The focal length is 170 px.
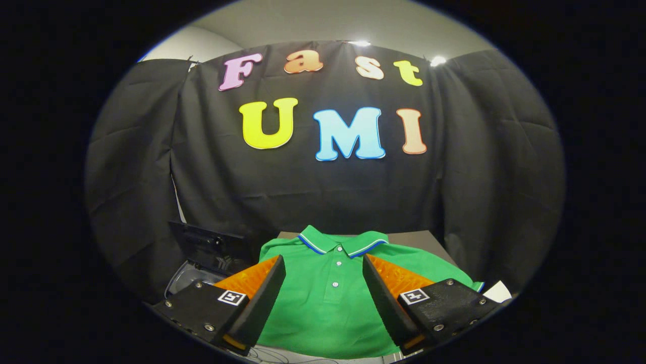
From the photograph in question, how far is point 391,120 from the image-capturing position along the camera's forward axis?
0.723 m

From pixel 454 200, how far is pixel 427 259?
0.673 meters

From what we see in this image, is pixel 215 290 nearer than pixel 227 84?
Yes

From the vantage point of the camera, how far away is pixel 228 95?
65.6cm

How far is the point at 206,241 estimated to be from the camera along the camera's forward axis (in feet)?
1.087

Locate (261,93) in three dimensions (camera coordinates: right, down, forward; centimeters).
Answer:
(-36.2, -59.0, 70.3)

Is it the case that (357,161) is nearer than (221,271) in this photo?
No

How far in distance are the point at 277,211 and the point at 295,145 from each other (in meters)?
0.401

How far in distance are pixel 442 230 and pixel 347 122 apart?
88.9cm

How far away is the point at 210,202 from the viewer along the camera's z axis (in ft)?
2.451

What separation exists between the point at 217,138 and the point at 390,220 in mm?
1066

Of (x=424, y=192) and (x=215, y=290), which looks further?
(x=424, y=192)

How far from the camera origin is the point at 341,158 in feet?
2.582

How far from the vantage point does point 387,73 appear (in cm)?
67.6

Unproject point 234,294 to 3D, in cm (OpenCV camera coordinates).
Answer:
(-5.3, 7.0, 6.4)

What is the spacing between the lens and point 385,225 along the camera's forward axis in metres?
0.849

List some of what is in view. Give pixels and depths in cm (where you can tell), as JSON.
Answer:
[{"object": "small white sheet", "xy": [497, 291]}, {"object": "washing machine", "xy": [189, 278]}, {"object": "table", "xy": [414, 236], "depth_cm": 32.2}, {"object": "green polo shirt", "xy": [328, 298], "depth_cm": 16.8}]

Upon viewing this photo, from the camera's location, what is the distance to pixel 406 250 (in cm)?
25.1
